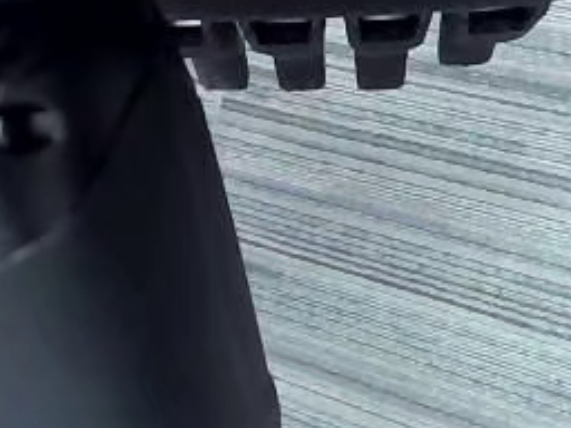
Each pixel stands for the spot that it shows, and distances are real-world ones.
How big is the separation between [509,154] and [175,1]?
0.566m

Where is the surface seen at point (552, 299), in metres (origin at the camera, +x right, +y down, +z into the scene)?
(0.236, 0.075, 0.595)

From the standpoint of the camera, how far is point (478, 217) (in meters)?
0.611

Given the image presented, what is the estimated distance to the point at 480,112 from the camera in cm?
60.3

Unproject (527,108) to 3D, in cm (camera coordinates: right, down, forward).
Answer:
(21.6, -9.5, 59.0)

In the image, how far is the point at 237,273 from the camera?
0.079m

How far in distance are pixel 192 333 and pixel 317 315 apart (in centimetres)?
60.9

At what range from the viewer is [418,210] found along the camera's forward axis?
0.629 metres

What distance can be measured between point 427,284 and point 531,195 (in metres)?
0.125

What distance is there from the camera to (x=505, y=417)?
0.617 m

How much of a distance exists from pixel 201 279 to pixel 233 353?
0.010m

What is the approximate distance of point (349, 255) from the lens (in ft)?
2.145

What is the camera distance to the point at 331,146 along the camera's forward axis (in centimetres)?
65.1

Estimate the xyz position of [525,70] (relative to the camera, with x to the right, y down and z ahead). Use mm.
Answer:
(214, -128, 588)

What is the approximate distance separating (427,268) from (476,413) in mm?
138

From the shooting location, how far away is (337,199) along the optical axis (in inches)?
25.73

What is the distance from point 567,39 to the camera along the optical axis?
1.885 feet
